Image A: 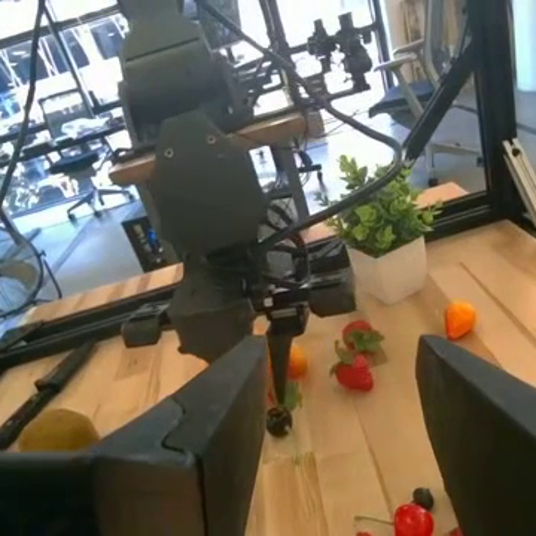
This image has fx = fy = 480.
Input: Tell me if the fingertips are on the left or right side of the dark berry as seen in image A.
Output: Left.
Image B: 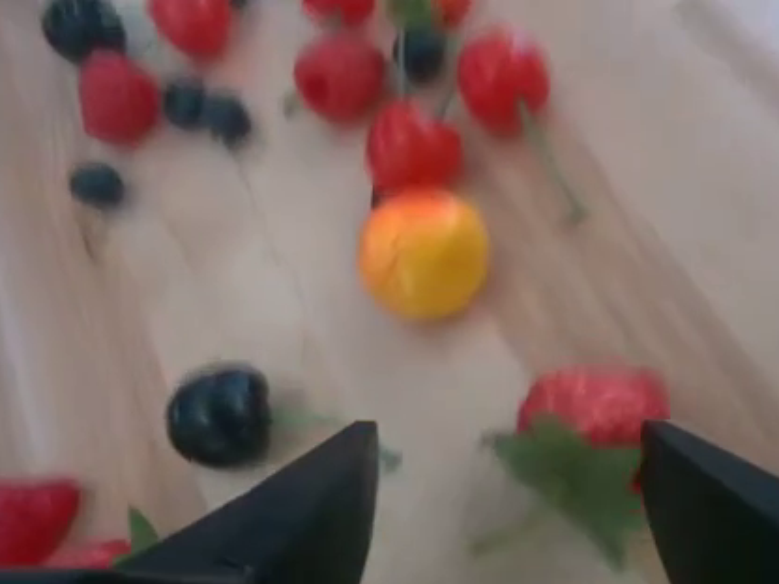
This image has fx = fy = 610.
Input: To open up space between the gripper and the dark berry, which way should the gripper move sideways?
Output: Right.
